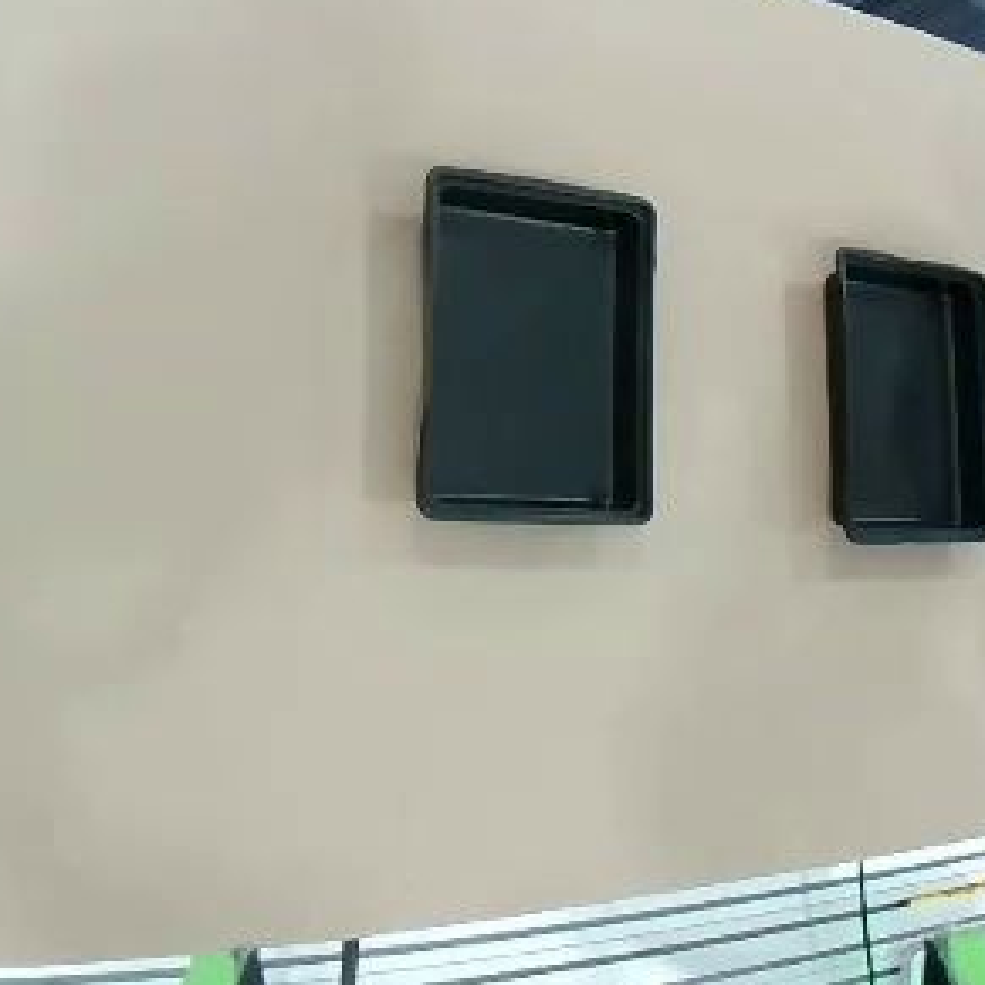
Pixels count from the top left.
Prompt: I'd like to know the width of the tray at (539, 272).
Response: Around 12.8 centimetres across.

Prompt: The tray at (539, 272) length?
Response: Estimated 18.8 centimetres.

